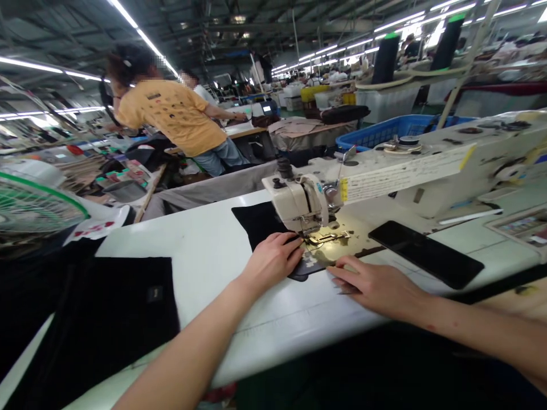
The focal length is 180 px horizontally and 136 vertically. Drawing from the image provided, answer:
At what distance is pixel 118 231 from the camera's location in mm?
608

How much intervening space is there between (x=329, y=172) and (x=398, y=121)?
1429mm

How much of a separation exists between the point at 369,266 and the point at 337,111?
5.321 feet

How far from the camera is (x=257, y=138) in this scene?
6.030 feet

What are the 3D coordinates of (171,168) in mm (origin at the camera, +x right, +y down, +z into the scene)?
(-878, -418, 1618)

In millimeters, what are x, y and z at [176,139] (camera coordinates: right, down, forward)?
(-702, -637, 1362)

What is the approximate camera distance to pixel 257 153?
2.084 meters

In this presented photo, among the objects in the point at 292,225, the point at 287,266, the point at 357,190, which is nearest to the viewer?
the point at 357,190

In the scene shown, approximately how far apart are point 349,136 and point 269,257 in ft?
3.584

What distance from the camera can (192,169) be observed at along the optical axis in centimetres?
163.6

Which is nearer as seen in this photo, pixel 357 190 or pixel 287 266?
pixel 357 190

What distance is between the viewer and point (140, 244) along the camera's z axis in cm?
50.9

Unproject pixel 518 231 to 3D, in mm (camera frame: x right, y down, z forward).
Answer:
(484, 70, 308)

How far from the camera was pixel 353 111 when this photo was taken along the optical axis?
137.1cm

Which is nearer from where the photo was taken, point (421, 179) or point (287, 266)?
point (421, 179)

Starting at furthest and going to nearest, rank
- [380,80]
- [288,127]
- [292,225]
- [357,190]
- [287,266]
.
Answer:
[288,127], [380,80], [287,266], [292,225], [357,190]

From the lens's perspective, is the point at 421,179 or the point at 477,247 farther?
the point at 477,247

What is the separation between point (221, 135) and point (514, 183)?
5.020 feet

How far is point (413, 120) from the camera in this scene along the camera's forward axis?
1.131 metres

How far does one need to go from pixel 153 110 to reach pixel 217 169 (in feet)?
2.177

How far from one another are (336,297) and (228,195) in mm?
948

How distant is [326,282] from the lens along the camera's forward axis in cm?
31.2

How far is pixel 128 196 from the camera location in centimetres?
92.9
